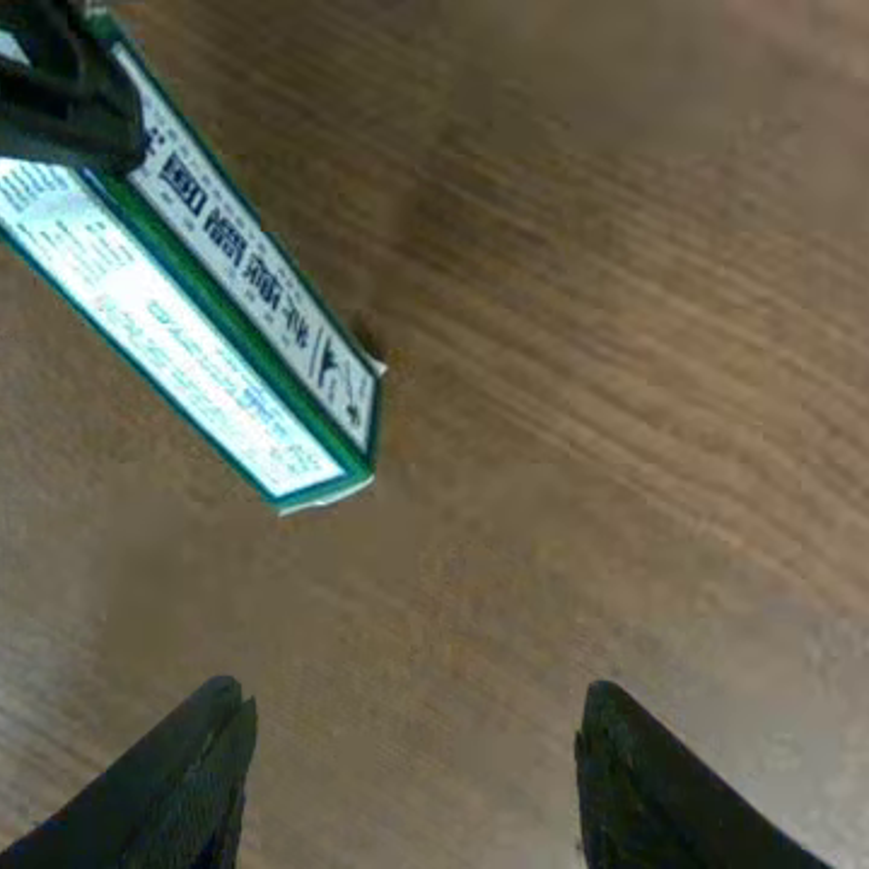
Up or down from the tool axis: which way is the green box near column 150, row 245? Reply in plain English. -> You'd move up.
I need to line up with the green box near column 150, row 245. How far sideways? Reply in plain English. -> For the green box: 4cm left.
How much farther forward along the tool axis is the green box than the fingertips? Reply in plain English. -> About 5cm, forward only.
